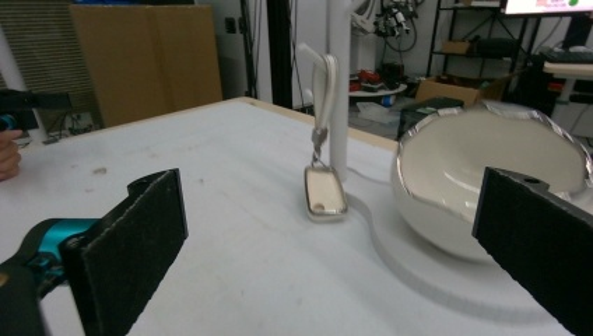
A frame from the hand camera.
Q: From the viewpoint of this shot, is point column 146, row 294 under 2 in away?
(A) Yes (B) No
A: B
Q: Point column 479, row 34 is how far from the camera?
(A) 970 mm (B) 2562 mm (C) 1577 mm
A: B
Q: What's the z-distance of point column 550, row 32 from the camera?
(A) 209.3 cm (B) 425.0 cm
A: A
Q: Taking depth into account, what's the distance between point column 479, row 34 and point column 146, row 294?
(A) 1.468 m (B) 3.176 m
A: B
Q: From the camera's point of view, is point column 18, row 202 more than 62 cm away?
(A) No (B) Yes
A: A
